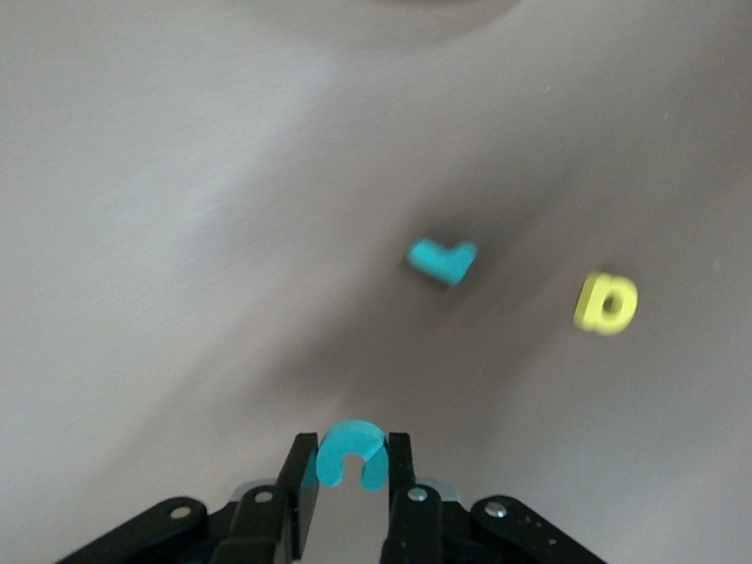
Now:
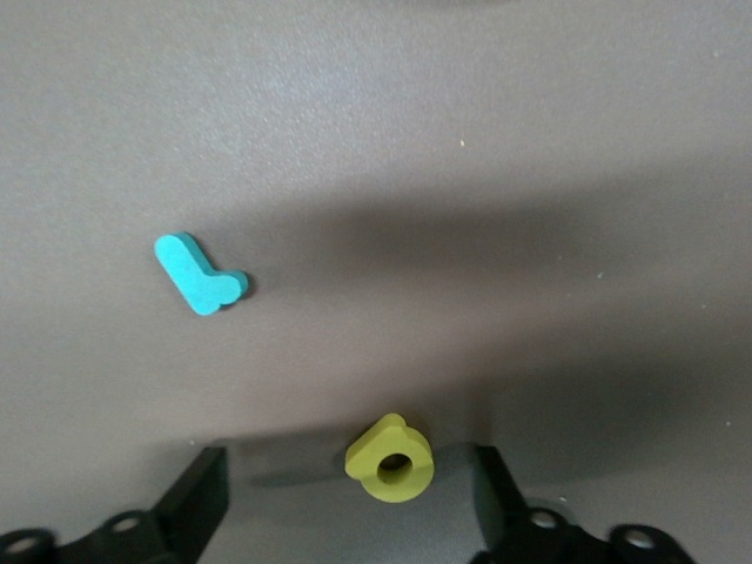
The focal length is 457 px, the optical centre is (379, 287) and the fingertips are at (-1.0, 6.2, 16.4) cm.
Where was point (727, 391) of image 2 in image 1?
out of view
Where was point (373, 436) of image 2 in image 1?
[589, 295]
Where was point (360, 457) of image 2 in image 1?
[589, 311]
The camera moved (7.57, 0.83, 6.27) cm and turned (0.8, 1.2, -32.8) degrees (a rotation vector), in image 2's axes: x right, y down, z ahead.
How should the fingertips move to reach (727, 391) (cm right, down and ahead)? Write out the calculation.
In image 1: out of view, so can't triangulate
Depth ≈ 14.9 cm
Right of the camera ≈ 11.5 cm
Down from the camera ≈ 3.5 cm
Offset = (right, down, depth) - fingertips = (11.5, 3.5, 14.9) - (-1.0, 6.2, 16.4) = (12.5, -2.7, -1.5) cm
Between the fingers? no
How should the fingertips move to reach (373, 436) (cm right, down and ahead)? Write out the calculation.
In image 1: (589, 295)
Lens distortion: small
Corrected for the turn = (589, 295) rotated by (-0.8, -1.2, 32.8) degrees = (539, 410)
Disparity in x = 539 - 373 = 166 px
Pixels from centre = 539 - 379 = 160 px
Depth = (focal length * move right - pixels from centre * move ahead) / disparity = (457 * 7.57 - 160 * 6.27) / 166 = (3459.49 - 1003.2) / 166 = 2456.29 / 166 = 14.8 cm
Right of the camera = (x - centre x) * depth / focal length = (373 - 379) * 14.8 / 457 = -0.2 cm
Down from the camera = (y - centre y) * depth / focal length = (436 - 287) * 14.8 / 457 = 4.8 cm
Offset = (right, down, depth) - fingertips = (-0.2, 4.8, 14.8) - (-1.0, 6.2, 16.4) = (0.8, -1.4, -1.6) cm
Between the fingers? maybe
